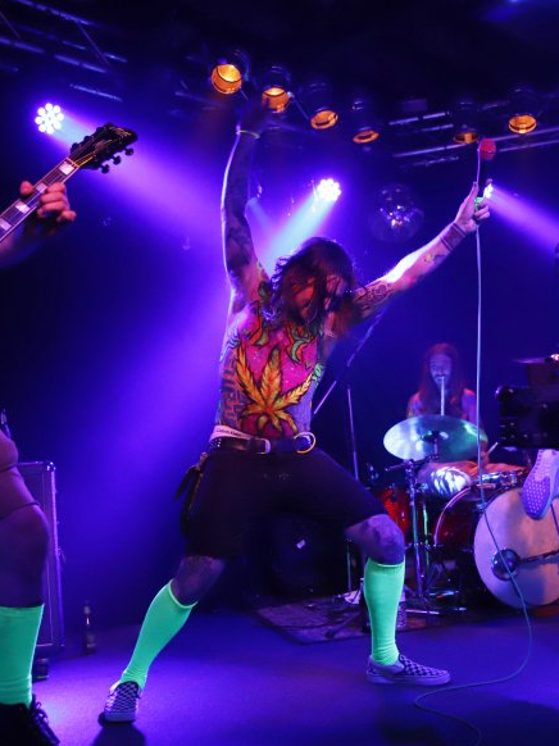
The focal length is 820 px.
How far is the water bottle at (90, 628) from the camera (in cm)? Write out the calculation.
Edges: (88, 603), (89, 654)
Real size ≈ 33.8 cm
Apparent size = √((89 − 88)² + (654 − 603)²) = 51 px
Distance from the camera = focal length × real size / apparent size = 820 × 33.8 / 51 = 543.5 cm
